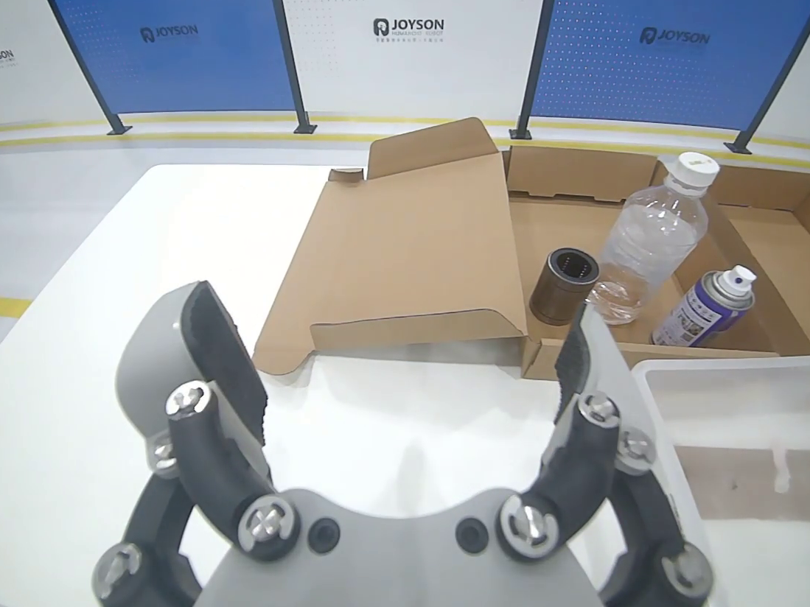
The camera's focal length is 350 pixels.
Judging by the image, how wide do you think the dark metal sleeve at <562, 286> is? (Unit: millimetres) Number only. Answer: 47
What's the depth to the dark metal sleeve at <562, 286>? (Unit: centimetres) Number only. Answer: 33.6
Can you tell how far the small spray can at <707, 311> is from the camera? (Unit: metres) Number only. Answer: 0.291
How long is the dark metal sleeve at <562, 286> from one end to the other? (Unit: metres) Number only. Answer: 0.082
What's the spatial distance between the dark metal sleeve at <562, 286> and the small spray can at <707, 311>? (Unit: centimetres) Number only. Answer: 11.9
